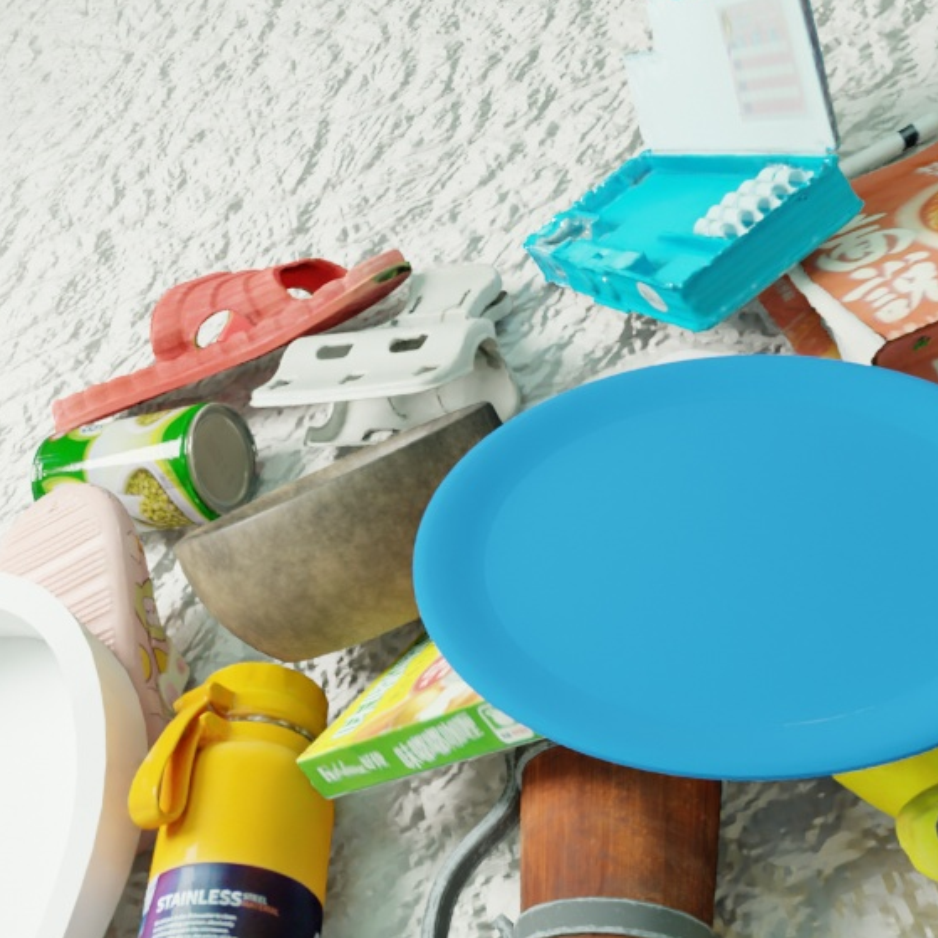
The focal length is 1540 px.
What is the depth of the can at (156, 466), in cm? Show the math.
Edges: (32, 492), (256, 453)
Real size ~ 13.1 cm
Size in pixels = sqrt((256 - 32)**2 + (492 - 453)**2) = 227 px
Depth = focal length * real size / size in pixels = 1540 * 13.1 / 227 = 88.9 cm
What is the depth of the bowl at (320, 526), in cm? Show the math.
Edges: (182, 571), (500, 420)
Real size ~ 16.3 cm
Size in pixels = sqrt((500 - 182)**2 + (571 - 420)**2) = 352 px
Depth = focal length * real size / size in pixels = 1540 * 16.3 / 352 = 71.3 cm
